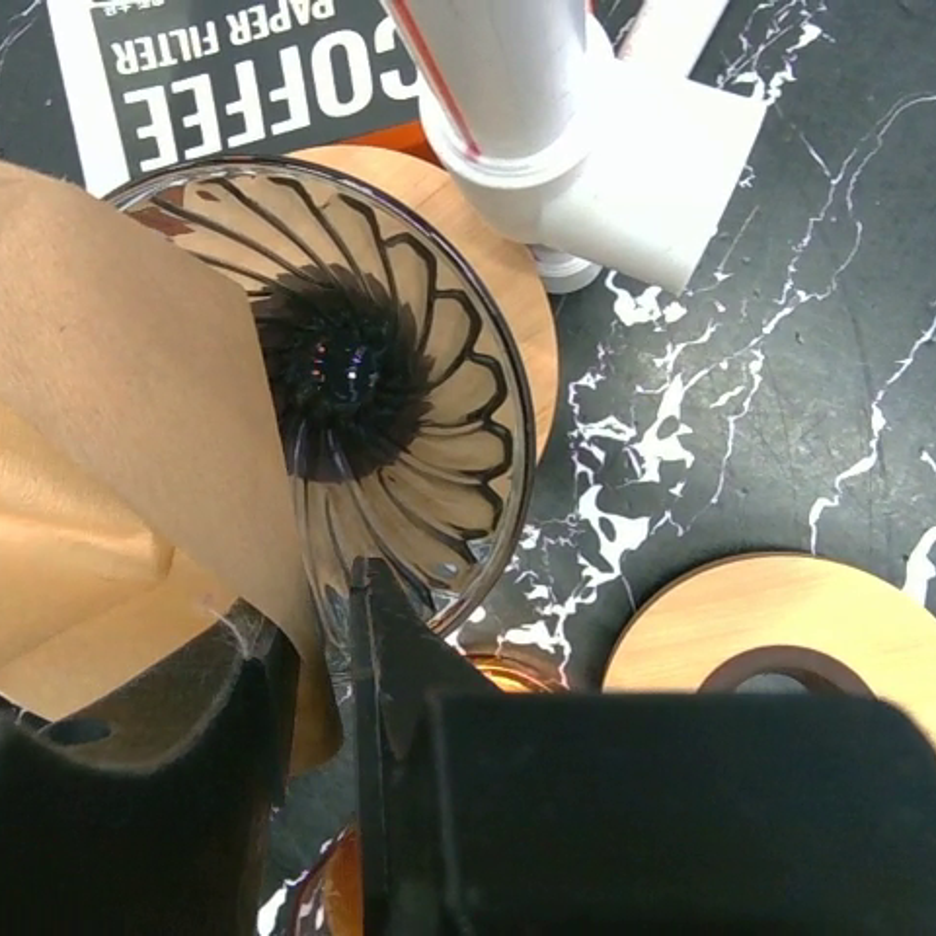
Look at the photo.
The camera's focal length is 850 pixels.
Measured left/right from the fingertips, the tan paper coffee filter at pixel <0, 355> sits 1.4 inches left.
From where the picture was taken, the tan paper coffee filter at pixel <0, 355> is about 4.0 inches away.
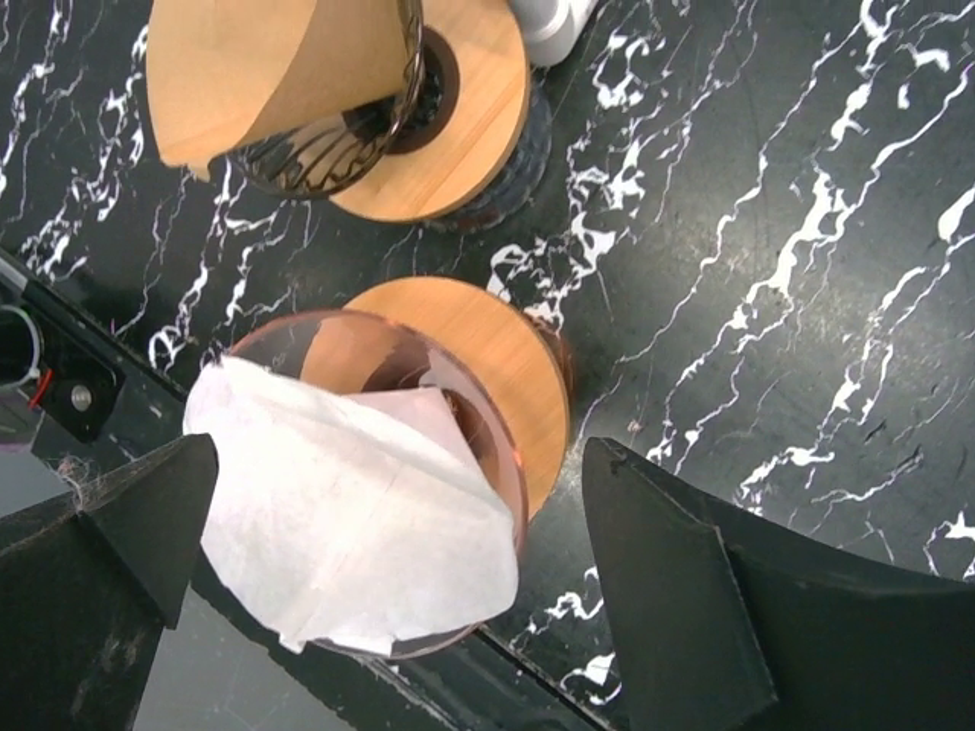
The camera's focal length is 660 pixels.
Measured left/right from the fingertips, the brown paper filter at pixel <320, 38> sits 0.9 inches left.
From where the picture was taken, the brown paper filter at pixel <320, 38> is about 8.0 inches away.
